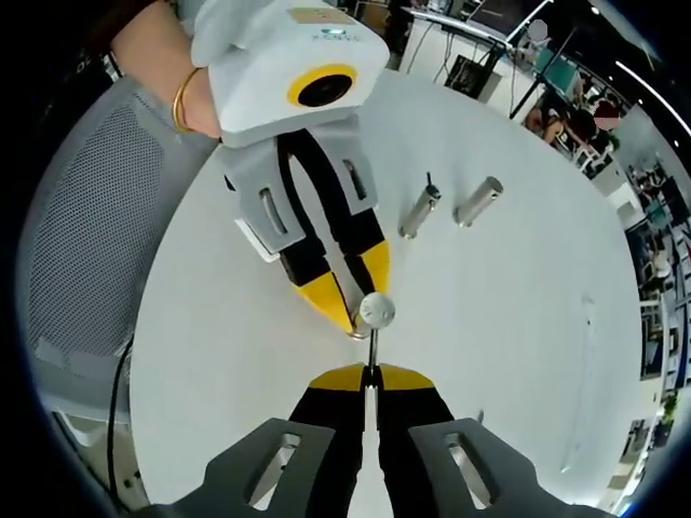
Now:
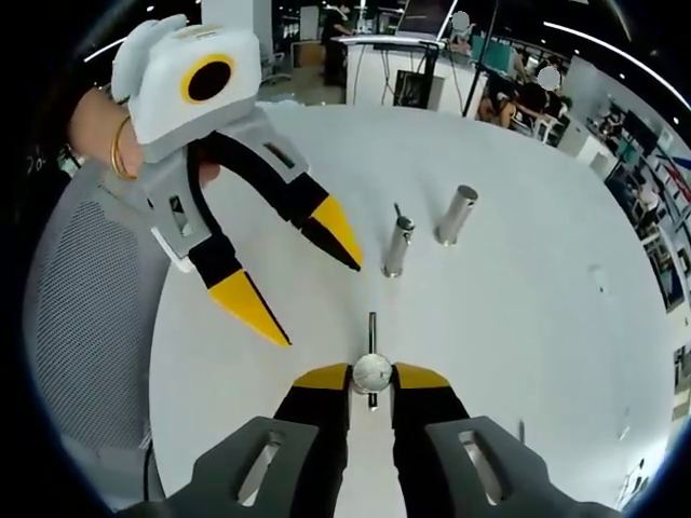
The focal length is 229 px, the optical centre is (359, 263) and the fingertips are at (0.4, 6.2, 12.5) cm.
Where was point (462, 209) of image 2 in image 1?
[485, 198]
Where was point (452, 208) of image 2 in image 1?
[477, 194]
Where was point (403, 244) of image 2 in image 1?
[426, 209]
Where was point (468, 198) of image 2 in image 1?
[493, 189]
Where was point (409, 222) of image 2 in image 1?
[437, 192]
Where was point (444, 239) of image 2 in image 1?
[460, 219]
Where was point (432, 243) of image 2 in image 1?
[449, 219]
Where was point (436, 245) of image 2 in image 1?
[452, 223]
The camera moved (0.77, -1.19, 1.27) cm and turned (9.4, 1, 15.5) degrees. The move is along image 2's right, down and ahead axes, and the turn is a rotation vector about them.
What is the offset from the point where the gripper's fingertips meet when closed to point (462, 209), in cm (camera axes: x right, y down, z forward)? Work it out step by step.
Same point in image 1: (485, 198)
Lens distortion: too large to triangulate
Depth: about 18.0 cm
Right of the camera: about 8.9 cm
Down from the camera: about -4.6 cm
Offset = (right, down, depth) - fingertips = (8.9, -4.6, 18.0) - (0.4, 6.2, 12.5) = (8.5, -10.8, 5.5) cm
Between the fingers? no
